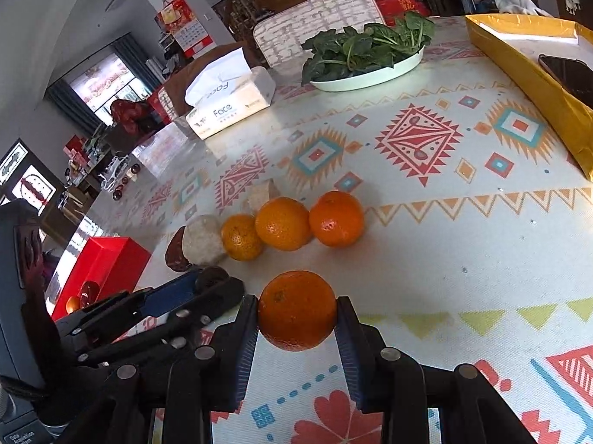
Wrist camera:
Q: Ignore everything else; how wide is the tangerine near x=297, y=310 in metres? A rough figure will do.
A: Around 0.03 m across.
Q: distance camera the tangerine near x=297, y=310
Answer in metres. A rough figure will do.
A: Estimated at 0.10 m.
